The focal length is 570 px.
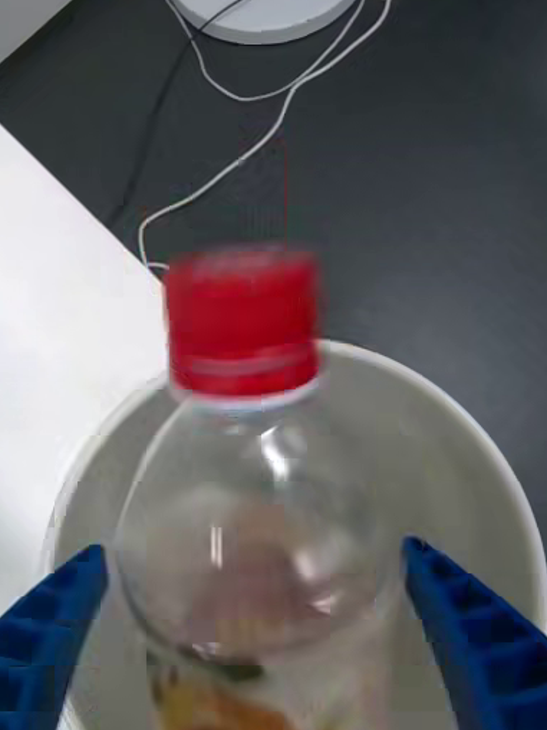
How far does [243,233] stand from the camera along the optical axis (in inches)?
54.76

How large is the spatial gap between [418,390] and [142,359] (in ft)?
1.020

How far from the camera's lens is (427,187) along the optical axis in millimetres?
1378

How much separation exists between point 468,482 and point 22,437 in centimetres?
39.1

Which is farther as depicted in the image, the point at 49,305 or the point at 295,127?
the point at 295,127

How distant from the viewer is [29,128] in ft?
5.123

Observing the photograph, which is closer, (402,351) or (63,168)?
(402,351)

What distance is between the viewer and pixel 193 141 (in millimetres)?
1491

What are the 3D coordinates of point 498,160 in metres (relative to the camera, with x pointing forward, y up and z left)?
(1.382, 0.488, -0.537)

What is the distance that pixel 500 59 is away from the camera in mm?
1465

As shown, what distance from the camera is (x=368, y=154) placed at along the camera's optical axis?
1.420 metres

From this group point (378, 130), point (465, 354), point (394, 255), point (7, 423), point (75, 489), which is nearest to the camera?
point (75, 489)

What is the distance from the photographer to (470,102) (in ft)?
4.713

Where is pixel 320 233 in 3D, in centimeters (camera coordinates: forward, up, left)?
(136.8, 31.2, -11.2)

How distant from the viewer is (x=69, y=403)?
0.500 metres

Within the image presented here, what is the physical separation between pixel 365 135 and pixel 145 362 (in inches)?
44.96

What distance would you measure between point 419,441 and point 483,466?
4.1 cm

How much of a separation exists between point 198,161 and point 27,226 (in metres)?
0.994

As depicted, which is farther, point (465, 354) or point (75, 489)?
point (465, 354)

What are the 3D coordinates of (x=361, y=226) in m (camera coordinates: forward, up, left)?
(1.364, 0.327, -0.207)

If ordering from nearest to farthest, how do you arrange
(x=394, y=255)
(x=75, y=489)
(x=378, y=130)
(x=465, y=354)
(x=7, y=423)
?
(x=75, y=489) → (x=7, y=423) → (x=465, y=354) → (x=394, y=255) → (x=378, y=130)

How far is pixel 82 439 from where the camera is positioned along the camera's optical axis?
490 mm

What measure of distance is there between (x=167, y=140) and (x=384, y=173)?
570mm
